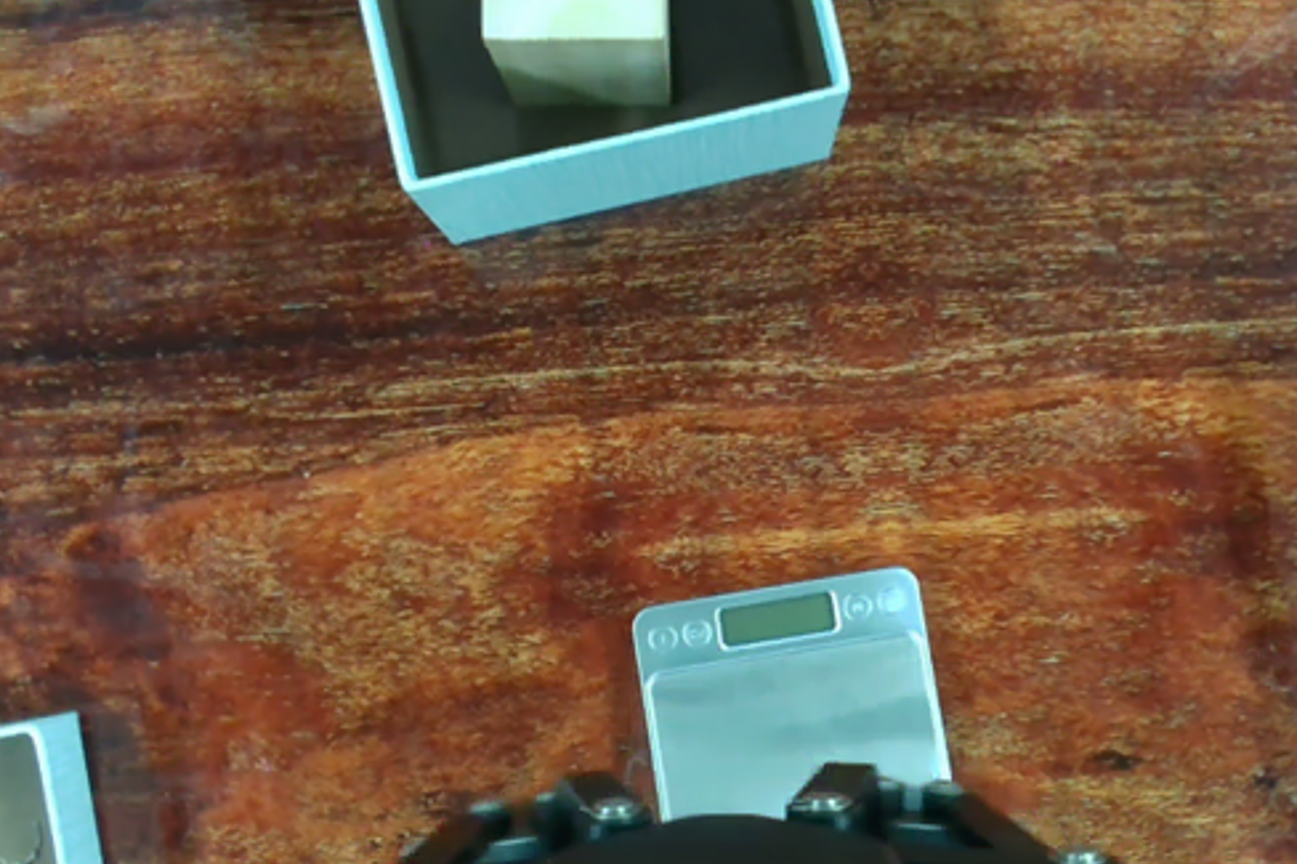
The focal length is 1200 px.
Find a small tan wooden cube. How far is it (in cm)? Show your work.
Location: (578, 35)
Edges: (487, 45), (668, 45)
Size in pixels = 668 − 487 = 181 px
Physical size ≈ 6.0 cm
Depth = focal length × physical size ÷ size in pixels = 1200 × 6.0 ÷ 181 = 39.8 cm
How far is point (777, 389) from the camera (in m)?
0.455
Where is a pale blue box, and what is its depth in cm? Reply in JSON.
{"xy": [548, 182], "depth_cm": 40.6}
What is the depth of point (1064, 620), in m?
0.452
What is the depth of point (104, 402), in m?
0.453
